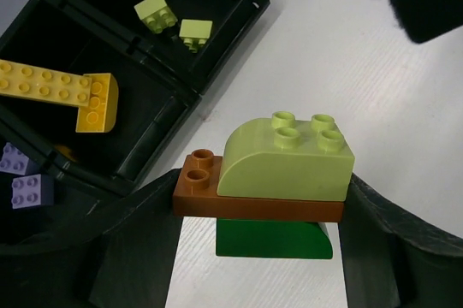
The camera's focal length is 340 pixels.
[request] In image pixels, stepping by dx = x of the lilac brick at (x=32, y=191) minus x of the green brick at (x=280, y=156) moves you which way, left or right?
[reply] Left
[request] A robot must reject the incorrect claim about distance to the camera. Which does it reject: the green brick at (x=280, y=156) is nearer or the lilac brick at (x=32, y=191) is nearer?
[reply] The lilac brick is nearer
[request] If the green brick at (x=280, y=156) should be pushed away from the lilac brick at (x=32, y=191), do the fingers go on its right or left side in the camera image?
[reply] Left
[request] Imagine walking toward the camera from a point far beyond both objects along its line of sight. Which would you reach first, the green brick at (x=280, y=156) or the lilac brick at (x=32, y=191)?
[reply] The lilac brick
